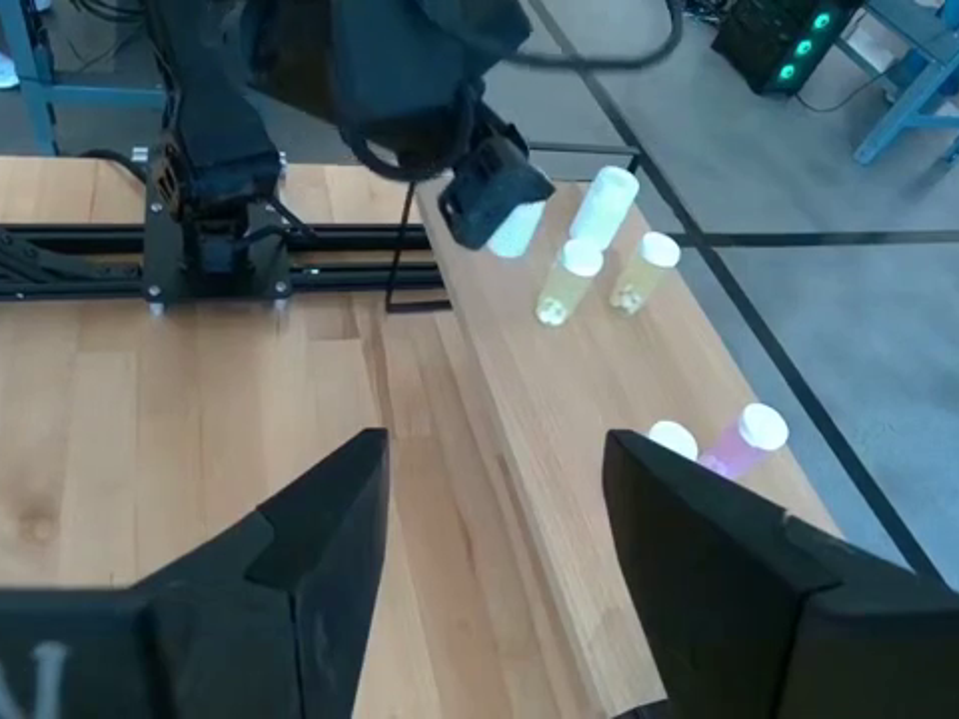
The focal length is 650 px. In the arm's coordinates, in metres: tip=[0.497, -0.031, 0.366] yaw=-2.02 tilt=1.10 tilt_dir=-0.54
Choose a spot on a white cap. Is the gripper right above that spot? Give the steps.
White cap: at (764, 430)
Where the gripper would land: below the picture
Offset right in the picture ≈ 0.208 m
Offset up in the picture ≈ 0.149 m
Picture right, in the arm's axes = (cos(yaw), sin(yaw)) = (cos(-2.02), sin(-2.02)) = (-0.434, -0.901)
Picture up, in the arm's axes = (-sin(yaw), cos(yaw)) = (0.901, -0.434)
Move = offset right × picture right + offset up × picture up = 0.208 × (-0.434, -0.901) + 0.149 × (0.901, -0.434) = (0.044, -0.252) m
New position = tip + move = (0.497, -0.031) + (0.044, -0.252) = (0.541, -0.283) m
Length of the move = √(0.044² + (-0.252)²) = 0.256 m
Lined up (within 0.02 m)? 0.256 ≥ 0.02, so no
